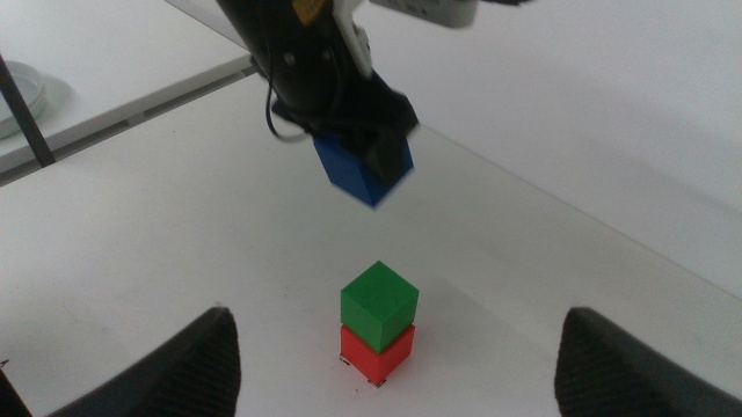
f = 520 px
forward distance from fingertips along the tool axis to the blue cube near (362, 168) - 238 millimeters
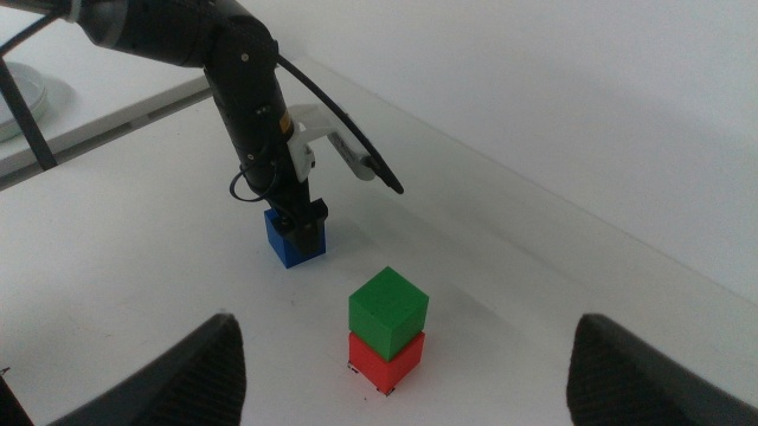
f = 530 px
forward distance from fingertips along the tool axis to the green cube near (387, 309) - 290 millimeters
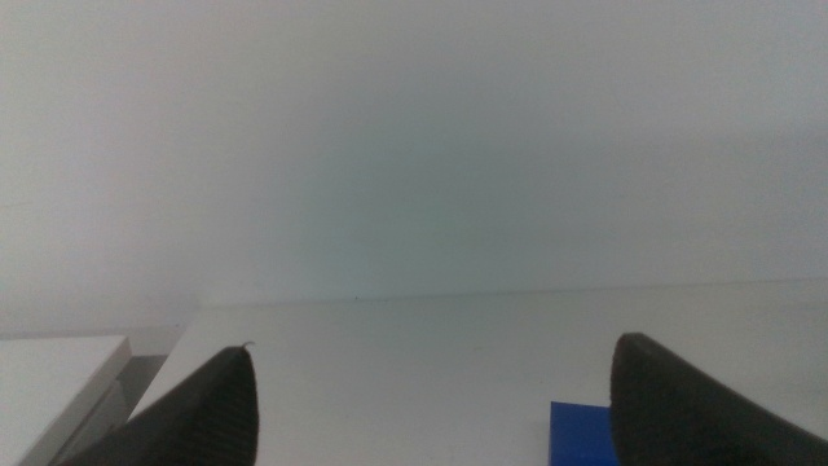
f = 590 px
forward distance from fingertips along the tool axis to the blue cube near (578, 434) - 189 millimeters
